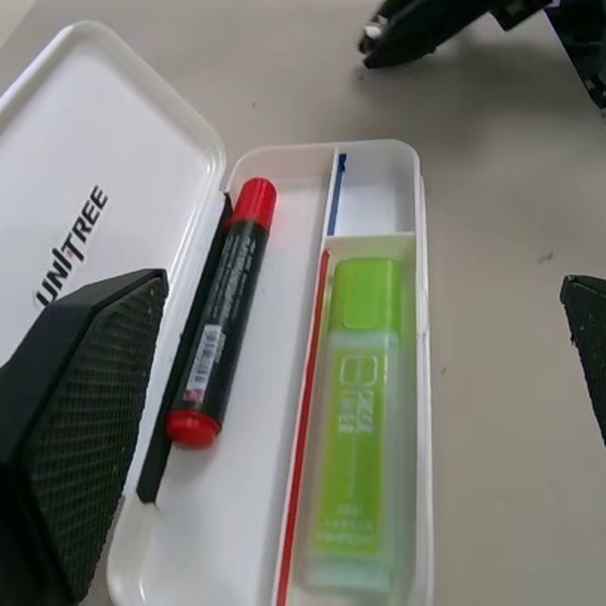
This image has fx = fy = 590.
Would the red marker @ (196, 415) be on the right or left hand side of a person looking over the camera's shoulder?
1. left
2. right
1
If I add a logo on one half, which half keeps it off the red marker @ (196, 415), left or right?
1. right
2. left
1
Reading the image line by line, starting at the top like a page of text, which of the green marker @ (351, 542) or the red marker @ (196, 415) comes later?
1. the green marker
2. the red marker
1
